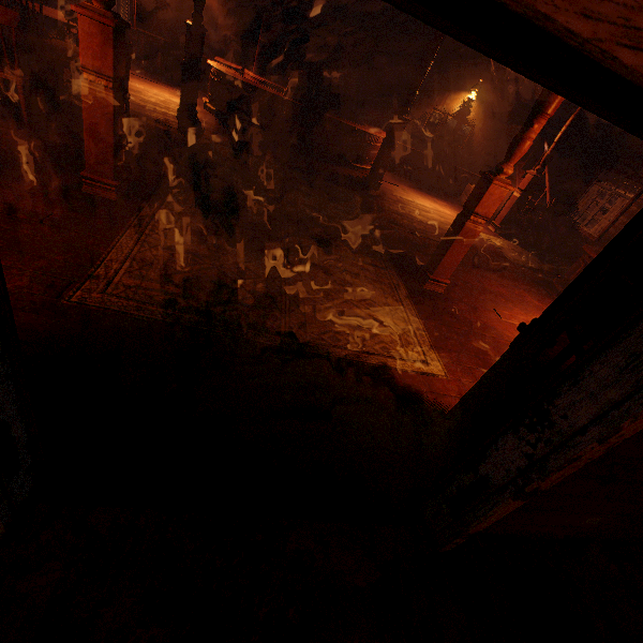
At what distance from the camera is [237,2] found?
922 centimetres

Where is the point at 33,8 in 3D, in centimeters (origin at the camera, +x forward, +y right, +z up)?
(622, -522, 570)

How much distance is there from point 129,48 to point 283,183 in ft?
9.43

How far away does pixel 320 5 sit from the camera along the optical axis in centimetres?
942

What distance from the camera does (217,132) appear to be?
7.53 metres

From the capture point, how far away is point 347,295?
13.5 feet

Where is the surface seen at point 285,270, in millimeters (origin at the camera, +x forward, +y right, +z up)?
(4031, -419, 599)

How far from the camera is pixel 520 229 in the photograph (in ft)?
34.3

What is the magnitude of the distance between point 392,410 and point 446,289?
9.97ft

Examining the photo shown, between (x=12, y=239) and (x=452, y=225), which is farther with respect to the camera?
(x=452, y=225)

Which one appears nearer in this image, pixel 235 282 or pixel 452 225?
pixel 235 282

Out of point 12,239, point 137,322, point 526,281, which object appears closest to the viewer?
point 137,322

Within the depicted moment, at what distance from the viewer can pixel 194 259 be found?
3557 mm

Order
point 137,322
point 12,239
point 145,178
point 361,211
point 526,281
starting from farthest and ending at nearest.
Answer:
point 526,281, point 361,211, point 145,178, point 12,239, point 137,322

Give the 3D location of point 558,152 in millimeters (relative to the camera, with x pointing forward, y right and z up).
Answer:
(11365, 7832, 5565)

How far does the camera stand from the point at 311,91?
10.2 m

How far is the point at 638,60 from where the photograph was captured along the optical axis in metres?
0.56

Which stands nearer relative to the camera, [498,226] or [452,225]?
[452,225]

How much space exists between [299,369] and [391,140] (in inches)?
280

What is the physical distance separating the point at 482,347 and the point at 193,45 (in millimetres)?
7561

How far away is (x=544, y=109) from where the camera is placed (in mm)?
3810

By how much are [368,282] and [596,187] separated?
9.56 meters

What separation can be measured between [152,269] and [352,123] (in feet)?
25.8
